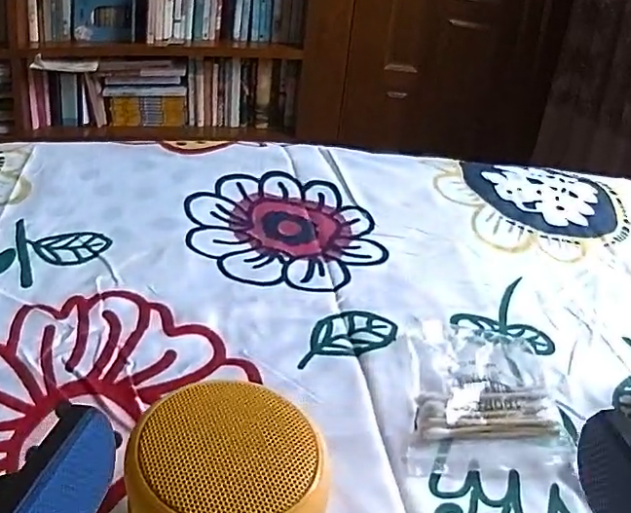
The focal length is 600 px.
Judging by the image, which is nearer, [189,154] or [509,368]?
[509,368]

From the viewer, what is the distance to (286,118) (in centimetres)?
166.4

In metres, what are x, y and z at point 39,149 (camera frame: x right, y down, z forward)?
(-0.263, -0.100, 0.521)

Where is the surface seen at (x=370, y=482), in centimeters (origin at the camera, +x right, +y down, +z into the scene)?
(2.6, 10.9, 27.4)

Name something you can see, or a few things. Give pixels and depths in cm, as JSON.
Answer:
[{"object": "yellow cylindrical speaker", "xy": [226, 507], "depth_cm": 17.1}]

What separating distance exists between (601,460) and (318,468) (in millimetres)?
109

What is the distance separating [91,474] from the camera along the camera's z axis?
0.336 ft

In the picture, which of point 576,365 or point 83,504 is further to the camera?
point 576,365

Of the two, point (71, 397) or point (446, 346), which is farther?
point (446, 346)

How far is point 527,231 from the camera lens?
1.588 ft

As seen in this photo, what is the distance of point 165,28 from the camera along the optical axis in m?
1.471

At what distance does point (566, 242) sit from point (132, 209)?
1.163 ft

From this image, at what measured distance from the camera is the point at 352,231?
454 millimetres

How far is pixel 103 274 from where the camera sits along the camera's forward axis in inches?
15.01

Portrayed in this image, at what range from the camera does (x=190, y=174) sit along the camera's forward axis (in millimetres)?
499

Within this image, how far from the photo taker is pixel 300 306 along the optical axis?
0.376 metres

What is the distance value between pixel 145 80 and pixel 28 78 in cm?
33.3

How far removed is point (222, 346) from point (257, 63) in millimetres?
1360
